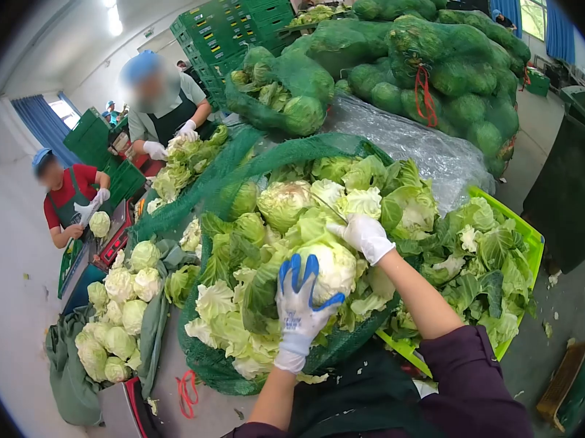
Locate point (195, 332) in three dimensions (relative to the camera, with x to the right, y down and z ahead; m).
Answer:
(-0.264, 0.303, 0.508)

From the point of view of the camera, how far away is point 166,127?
1019mm

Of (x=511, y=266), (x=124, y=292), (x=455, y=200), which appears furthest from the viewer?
(x=124, y=292)

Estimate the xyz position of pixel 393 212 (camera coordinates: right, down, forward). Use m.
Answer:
(0.214, -0.015, 0.445)

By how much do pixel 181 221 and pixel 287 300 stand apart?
0.678 meters

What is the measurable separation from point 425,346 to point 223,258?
0.525 metres

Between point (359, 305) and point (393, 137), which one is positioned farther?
point (393, 137)

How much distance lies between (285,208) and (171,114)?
38.50 inches

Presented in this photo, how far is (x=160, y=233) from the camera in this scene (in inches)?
33.57

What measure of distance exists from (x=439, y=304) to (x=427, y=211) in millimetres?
269

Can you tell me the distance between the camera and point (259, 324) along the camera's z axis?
41.3cm

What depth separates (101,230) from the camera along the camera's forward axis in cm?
87.5

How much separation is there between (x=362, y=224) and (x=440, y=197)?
1.067ft

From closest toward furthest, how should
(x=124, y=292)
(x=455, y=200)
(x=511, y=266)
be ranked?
(x=511, y=266), (x=455, y=200), (x=124, y=292)

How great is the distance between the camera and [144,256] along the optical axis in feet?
2.230

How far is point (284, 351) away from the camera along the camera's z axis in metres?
0.348

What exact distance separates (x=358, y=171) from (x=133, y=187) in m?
2.240

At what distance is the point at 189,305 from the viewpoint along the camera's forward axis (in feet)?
1.818

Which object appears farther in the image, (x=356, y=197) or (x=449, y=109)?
(x=449, y=109)

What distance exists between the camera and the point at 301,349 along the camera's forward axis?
1.129ft

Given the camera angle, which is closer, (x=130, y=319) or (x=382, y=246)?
(x=382, y=246)

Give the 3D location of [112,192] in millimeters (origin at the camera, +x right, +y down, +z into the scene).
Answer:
(-1966, -322, 1859)

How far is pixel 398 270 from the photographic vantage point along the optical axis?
345 mm
